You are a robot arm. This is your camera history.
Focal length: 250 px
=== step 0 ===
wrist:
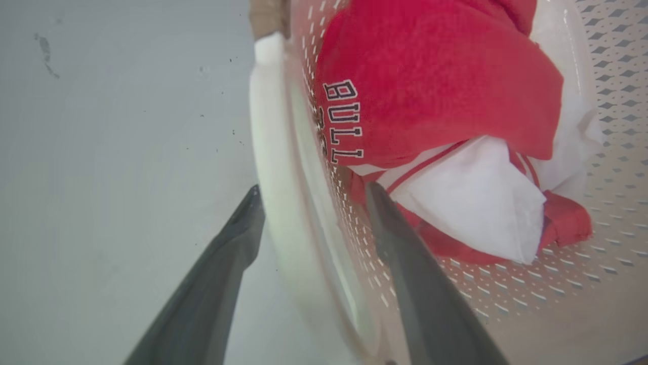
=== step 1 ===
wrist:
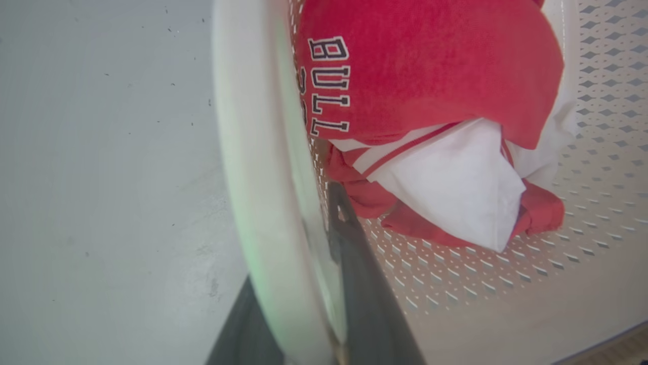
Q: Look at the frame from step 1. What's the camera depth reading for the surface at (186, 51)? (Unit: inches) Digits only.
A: 8.3
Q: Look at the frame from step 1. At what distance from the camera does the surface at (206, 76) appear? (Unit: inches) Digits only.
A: 8.5
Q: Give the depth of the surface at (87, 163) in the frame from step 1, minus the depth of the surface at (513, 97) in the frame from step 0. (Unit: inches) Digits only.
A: 3.6
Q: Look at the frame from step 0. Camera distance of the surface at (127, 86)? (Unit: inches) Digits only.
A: 9.5
